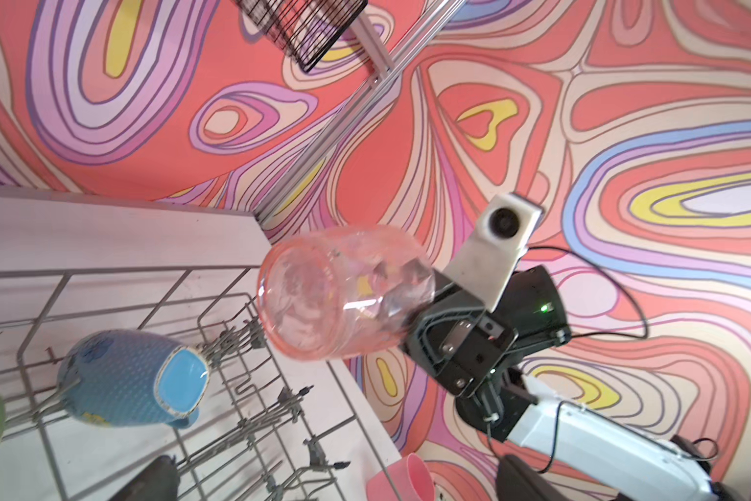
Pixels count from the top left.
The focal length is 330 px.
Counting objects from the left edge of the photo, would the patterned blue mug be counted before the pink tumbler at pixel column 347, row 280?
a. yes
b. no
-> a
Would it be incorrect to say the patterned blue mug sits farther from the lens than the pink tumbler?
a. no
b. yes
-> a
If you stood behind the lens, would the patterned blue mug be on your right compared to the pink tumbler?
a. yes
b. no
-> b
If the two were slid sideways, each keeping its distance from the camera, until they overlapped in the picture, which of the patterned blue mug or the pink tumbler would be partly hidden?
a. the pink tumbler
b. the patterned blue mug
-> b
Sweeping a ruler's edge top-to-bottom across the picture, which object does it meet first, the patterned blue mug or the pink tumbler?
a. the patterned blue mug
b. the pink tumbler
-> b
